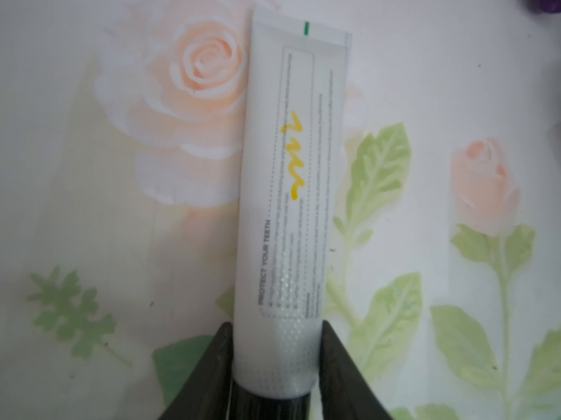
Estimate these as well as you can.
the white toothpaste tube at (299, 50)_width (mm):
39
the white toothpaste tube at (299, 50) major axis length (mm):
144
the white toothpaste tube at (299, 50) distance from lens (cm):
10.6
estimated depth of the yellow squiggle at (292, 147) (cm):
9.7
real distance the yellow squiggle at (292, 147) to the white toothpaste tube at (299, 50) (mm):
45
